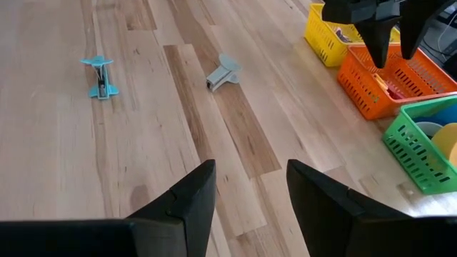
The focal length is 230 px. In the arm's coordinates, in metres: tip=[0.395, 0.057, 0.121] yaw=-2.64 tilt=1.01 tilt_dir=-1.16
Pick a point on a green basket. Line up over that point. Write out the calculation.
Green basket: pixel (432, 172)
Spot straight below the gripper: (224, 232)
Offset right in the picture ≈ 0.240 m
Offset up in the picture ≈ 0.069 m
Picture right, in the arm's axes = (cos(yaw), sin(yaw)) = (cos(-2.64), sin(-2.64)) = (-0.877, -0.481)
Picture up, in the arm's axes = (-sin(yaw), cos(yaw)) = (0.481, -0.877)
Move = offset right × picture right + offset up × picture up = 0.240 × (-0.877, -0.481) + 0.069 × (0.481, -0.877) = (-0.177, -0.176) m
Target = tip + move = (0.395, 0.057) + (-0.177, -0.176) = (0.218, -0.119) m
Length of the move = √((-0.177)² + (-0.176)²) = 0.250 m
Lined up already (within 0.02 m)? 0.250 ≥ 0.02, so no
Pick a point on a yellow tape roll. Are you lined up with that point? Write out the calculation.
Yellow tape roll: pixel (445, 138)
Spot straight below the gripper: (224, 232)
Offset right in the picture ≈ 0.239 m
Offset up in the picture ≈ 0.094 m
Picture right, in the arm's axes = (cos(yaw), sin(yaw)) = (cos(-2.64), sin(-2.64)) = (-0.877, -0.481)
Picture up, in the arm's axes = (-sin(yaw), cos(yaw)) = (0.481, -0.877)
Move = offset right × picture right + offset up × picture up = 0.239 × (-0.877, -0.481) + 0.094 × (0.481, -0.877) = (-0.164, -0.197) m
Target = tip + move = (0.395, 0.057) + (-0.164, -0.197) = (0.231, -0.140) m
Length of the move = √((-0.164)² + (-0.197)²) = 0.256 m
Lined up (within 0.02 m)? 0.256 ≥ 0.02, so no
